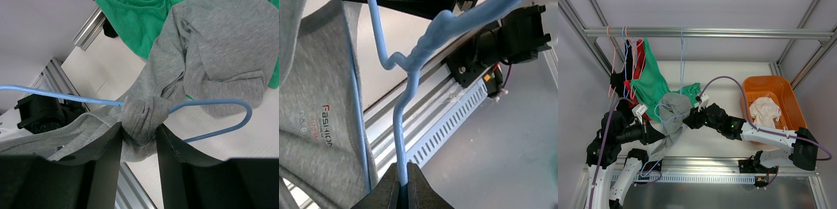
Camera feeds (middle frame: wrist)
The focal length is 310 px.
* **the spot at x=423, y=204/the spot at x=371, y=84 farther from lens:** The spot at x=371, y=84
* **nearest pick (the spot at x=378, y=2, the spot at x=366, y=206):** The spot at x=366, y=206
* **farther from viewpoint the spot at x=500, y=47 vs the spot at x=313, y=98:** The spot at x=500, y=47
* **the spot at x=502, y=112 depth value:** 67.8 centimetres
